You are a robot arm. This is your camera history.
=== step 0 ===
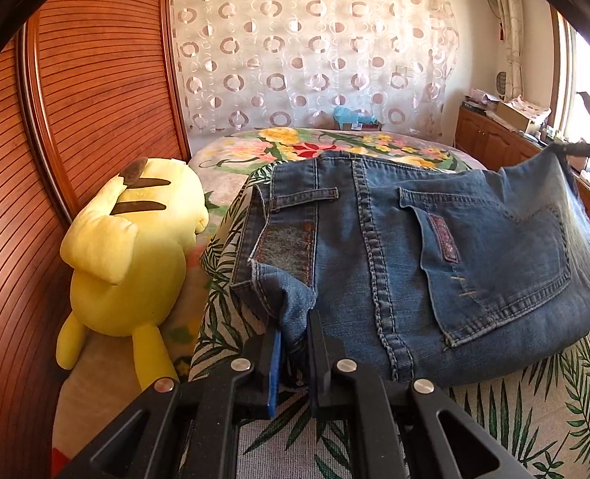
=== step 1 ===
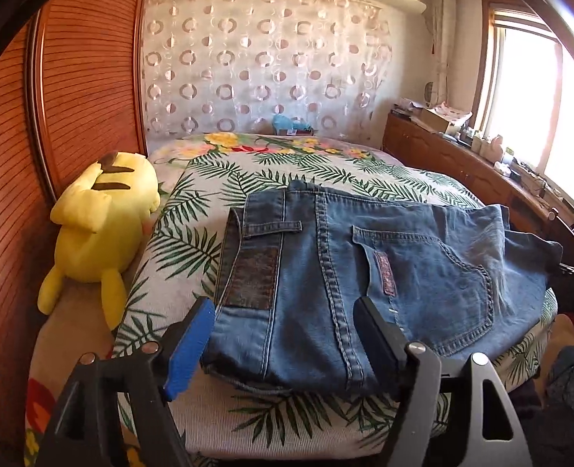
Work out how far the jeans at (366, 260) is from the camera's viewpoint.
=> 7.9 inches
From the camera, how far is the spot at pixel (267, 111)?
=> 71.9 inches
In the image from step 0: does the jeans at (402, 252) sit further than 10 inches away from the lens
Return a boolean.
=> False
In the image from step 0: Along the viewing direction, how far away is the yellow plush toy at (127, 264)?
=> 10.6 inches
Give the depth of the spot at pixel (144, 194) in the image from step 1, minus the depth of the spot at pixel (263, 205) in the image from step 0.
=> 12.3 inches
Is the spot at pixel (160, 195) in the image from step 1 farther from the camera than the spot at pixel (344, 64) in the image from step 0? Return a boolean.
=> False
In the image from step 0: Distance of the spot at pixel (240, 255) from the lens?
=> 6.7 inches
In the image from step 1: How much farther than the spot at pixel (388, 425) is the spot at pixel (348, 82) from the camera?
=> 62.7 inches
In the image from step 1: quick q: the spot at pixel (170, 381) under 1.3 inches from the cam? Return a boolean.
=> False
